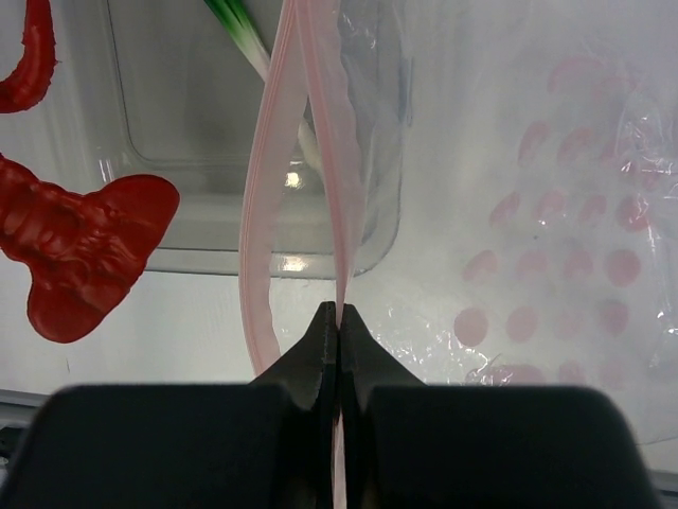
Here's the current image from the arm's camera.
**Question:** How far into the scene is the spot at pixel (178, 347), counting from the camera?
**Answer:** Roughly 16.2in

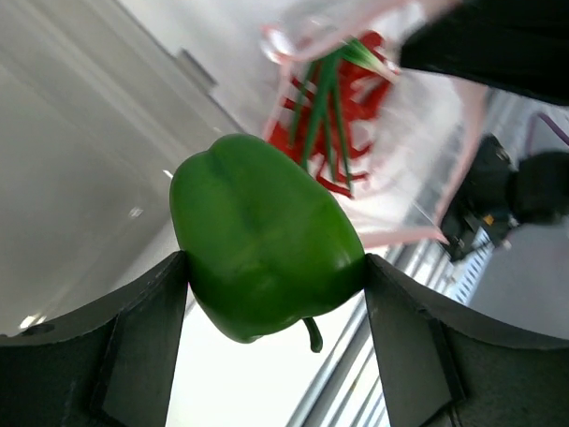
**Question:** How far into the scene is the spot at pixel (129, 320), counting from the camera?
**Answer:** Roughly 3.4in

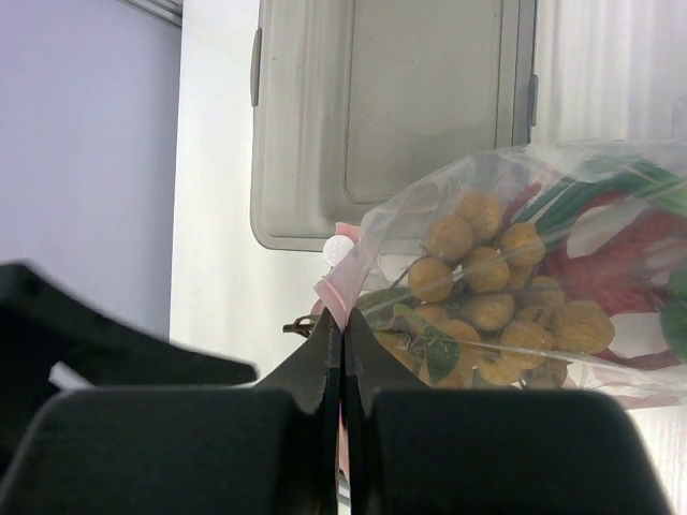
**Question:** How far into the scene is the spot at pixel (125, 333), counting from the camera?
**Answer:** Roughly 7.4in

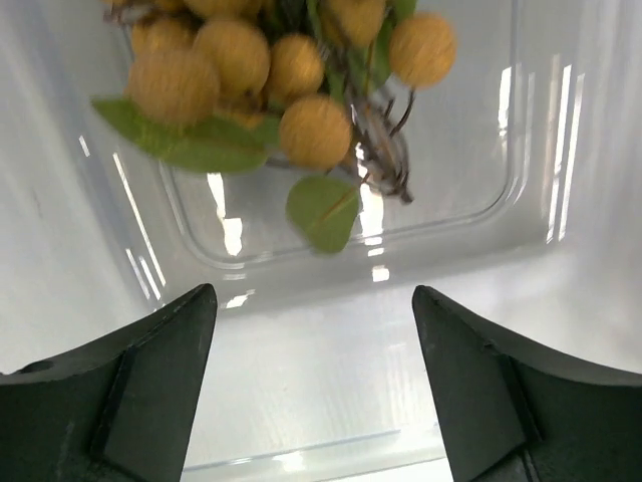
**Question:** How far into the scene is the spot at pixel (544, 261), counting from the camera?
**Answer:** Roughly 9.2in

